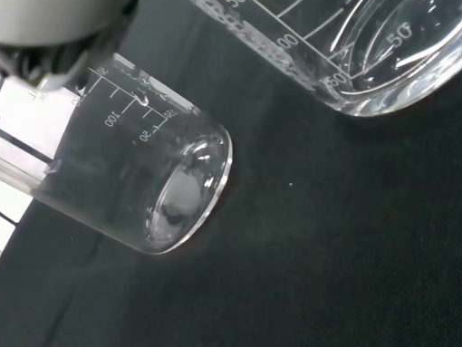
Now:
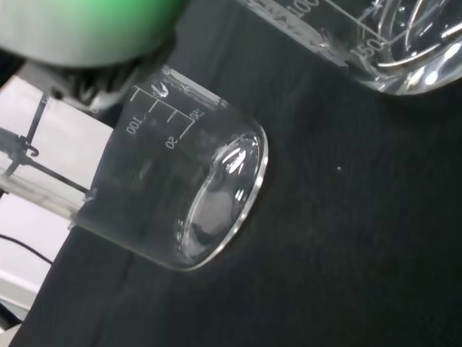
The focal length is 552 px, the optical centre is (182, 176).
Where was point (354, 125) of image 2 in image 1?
[312, 142]
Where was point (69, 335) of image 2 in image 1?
[35, 300]
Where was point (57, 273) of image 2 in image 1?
[21, 236]
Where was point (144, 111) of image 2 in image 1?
[122, 109]
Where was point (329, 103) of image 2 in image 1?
[291, 115]
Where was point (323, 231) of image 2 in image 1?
[279, 237]
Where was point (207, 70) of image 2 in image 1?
[179, 52]
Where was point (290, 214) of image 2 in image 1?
[251, 216]
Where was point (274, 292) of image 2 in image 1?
[234, 286]
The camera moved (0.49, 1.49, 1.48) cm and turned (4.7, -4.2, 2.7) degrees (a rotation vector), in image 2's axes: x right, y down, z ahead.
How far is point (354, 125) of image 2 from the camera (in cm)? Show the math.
Same point in image 1: (312, 142)
Lens distortion: small
Corrected for the turn = (312, 142) rotated by (-4.7, 4.2, -2.7) degrees = (354, 180)
Disparity in y = 180 - 125 = 55 px
Pixels from centre = 180 - 176 = 4 px
Depth = (focal length · move down - pixels from centre · move ahead) / disparity = (552 · 1.49 - 4 · 1.48) / 55 = (822.48 - 5.92) / 55 = 816.56 / 55 = 14.8 cm
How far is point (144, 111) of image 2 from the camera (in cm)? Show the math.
Same point in image 1: (122, 109)
Lens distortion: small
Corrected for the turn = (122, 109) rotated by (-4.7, 4.2, -2.7) degrees = (161, 157)
Disparity in y = 157 - 111 = 46 px
Pixels from centre = 157 - 176 = -19 px
Depth = (focal length · move down - pixels from centre · move ahead) / disparity = (552 · 1.49 - (-19) · 1.48) / 46 = (822.48 - (-28.12)) / 46 = 850.6 / 46 = 18.5 cm
